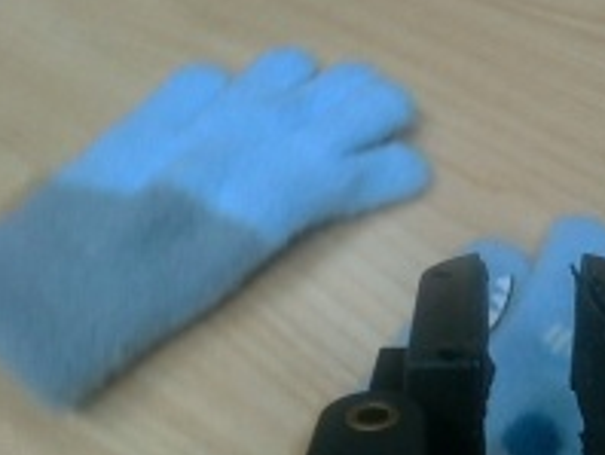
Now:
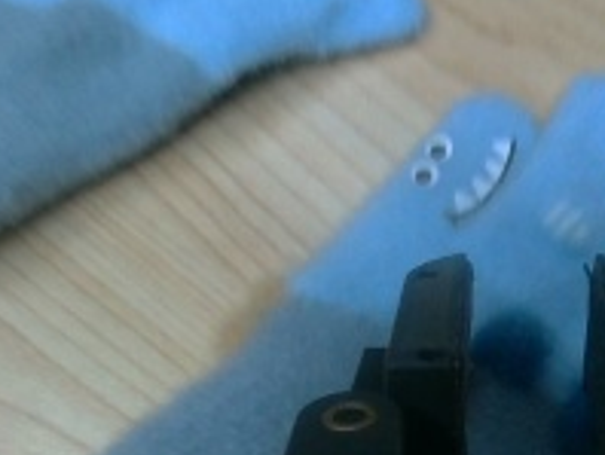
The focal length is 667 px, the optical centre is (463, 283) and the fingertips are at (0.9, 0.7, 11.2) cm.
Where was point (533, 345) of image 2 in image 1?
[548, 441]
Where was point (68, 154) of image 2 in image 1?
[161, 313]
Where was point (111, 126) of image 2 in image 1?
[193, 288]
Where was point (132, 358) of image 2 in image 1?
out of view
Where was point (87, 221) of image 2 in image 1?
[175, 365]
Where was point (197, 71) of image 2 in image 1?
[256, 235]
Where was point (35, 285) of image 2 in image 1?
[137, 421]
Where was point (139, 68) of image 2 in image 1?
[210, 238]
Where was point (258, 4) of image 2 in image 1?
[299, 176]
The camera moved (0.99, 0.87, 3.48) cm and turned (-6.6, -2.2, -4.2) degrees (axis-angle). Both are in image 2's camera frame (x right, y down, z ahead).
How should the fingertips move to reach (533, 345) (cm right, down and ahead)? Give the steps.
Same point in image 1: (548, 441)
Lens distortion: small
Corrected for the turn = (548, 441) rotated by (6.6, 2.2, 4.2) degrees = (563, 369)
Shift in x = 563 - 533 = 30 px
Pixels from centre = 563 - 463 = 100 px
Depth = (focal length · move right - pixels from centre · move ahead) / shift = (667 · 0.99 - 100 · 3.48) / 30 = (660.33 - 348) / 30 = 312.33 / 30 = 10.4 cm
Right of the camera = (x - centre x) · depth / focal length = (533 - 463) · 10.4 / 667 = 1.1 cm
Down from the camera = (y - centre y) · depth / focal length = (345 - 283) · 10.4 / 667 = 1.0 cm
Offset = (right, down, depth) - fingertips = (1.1, 1.0, 10.4) - (0.9, 0.7, 11.2) = (0.2, 0.3, -0.8) cm
Between the fingers? yes
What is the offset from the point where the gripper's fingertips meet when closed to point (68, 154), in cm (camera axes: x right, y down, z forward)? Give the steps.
Same point in image 1: (161, 313)
Lens distortion: small
Corrected for the turn = (161, 313) rotated by (6.6, 2.2, 4.2) degrees = (192, 215)
Shift in x = 192 - 68 = 124 px
Pixels from centre = 192 - 463 = -271 px
Depth = (focal length · move right - pixels from centre · move ahead) / shift = (667 · 0.99 - (-271) · 3.48) / 124 = (660.33 - (-943.08)) / 124 = 1603.41 / 124 = 12.9 cm
Right of the camera = (x - centre x) · depth / focal length = (68 - 463) · 12.9 / 667 = -7.6 cm
Down from the camera = (y - centre y) · depth / focal length = (154 - 283) · 12.9 / 667 = -2.5 cm
Offset = (right, down, depth) - fingertips = (-7.6, -2.5, 12.9) - (0.9, 0.7, 11.2) = (-8.5, -3.2, 1.7) cm
Between the fingers? no
